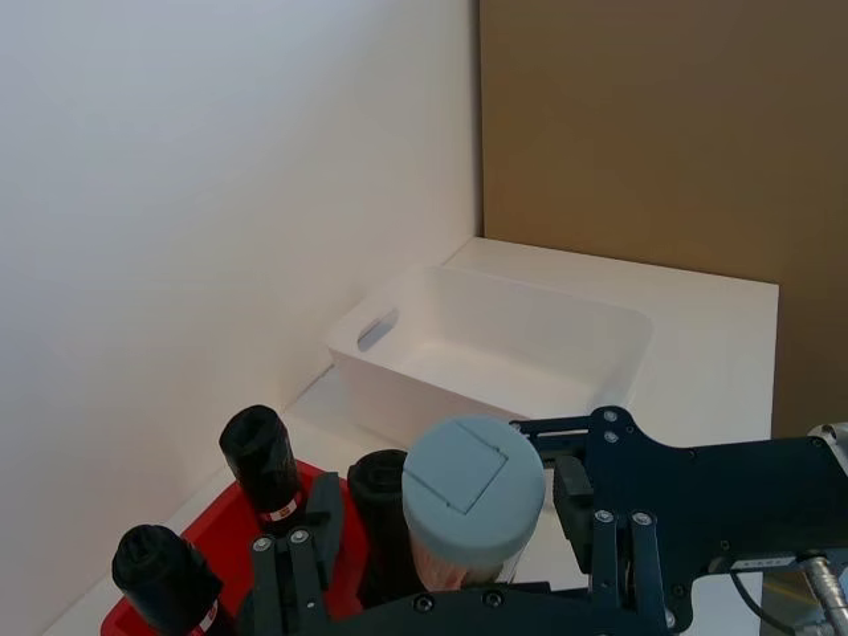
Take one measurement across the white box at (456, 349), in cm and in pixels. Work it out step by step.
Actual size ≈ 32.0 cm
Opposite edges: (339, 371), (644, 316)
Apparent size = √((644 - 339)² + (371 - 316)²) = 310 px
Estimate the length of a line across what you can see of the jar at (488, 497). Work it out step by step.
Actual size ≈ 4.7 cm
Opposite edges: (403, 510), (543, 490)
Apparent size = √((543 - 403)² + (510 - 490)²) = 141 px
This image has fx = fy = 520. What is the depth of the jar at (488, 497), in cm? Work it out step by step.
Distance = focal length · actual size / apparent size = 520 · 4.7 / 141 = 17.3 cm
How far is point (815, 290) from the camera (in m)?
0.755
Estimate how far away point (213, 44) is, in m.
0.449
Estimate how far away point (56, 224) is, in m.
0.370
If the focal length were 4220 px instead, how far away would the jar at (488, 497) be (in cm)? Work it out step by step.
Distance = focal length · actual size / apparent size = 4220 · 4.7 / 141 = 140.7 cm
